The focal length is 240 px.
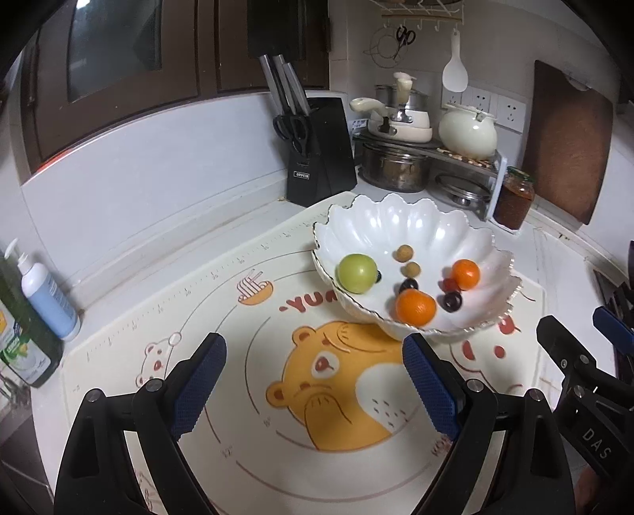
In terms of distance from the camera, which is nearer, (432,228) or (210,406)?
(210,406)

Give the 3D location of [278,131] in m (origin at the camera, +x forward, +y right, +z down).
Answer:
(0.427, -0.071, -0.274)

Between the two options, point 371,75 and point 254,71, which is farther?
point 371,75

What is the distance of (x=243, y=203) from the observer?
0.48 meters

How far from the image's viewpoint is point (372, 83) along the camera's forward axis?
0.58 meters

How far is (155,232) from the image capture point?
1.214 ft

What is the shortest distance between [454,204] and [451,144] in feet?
0.53

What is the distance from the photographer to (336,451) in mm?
171

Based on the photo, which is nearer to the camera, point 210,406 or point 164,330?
point 210,406

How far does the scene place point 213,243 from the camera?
0.42m

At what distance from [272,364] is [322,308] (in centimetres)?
9.7

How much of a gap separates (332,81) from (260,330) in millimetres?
707

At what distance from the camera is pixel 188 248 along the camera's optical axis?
0.41 metres

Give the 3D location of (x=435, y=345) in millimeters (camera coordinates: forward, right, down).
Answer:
(251, 143, 90)

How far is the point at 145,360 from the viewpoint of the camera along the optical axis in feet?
0.76

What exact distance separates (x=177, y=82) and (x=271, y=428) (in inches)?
22.27

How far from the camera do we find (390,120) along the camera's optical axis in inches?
19.38

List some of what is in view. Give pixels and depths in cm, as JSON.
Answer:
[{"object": "black knife block", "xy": [321, 151], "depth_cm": 43.4}, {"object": "green fruit", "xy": [357, 273], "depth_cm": 28.0}, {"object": "white scalloped bowl", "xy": [400, 222], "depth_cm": 39.3}]
